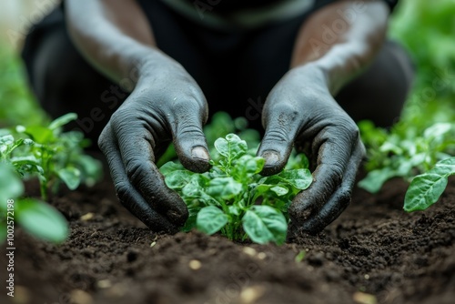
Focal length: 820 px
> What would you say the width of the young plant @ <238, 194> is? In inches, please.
4.9 inches.
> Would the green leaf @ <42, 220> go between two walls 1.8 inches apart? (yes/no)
Yes.
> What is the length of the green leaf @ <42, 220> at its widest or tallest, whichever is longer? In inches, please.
1.8 inches.
